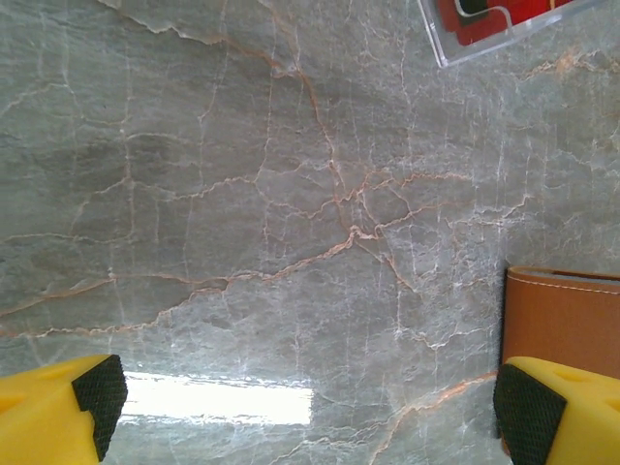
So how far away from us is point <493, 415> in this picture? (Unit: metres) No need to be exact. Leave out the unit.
0.21
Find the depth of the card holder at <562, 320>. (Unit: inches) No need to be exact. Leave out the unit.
7
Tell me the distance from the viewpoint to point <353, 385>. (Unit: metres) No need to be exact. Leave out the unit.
0.17
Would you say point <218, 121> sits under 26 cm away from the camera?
yes
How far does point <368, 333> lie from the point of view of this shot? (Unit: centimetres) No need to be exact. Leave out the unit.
17
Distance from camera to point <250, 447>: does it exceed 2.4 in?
yes
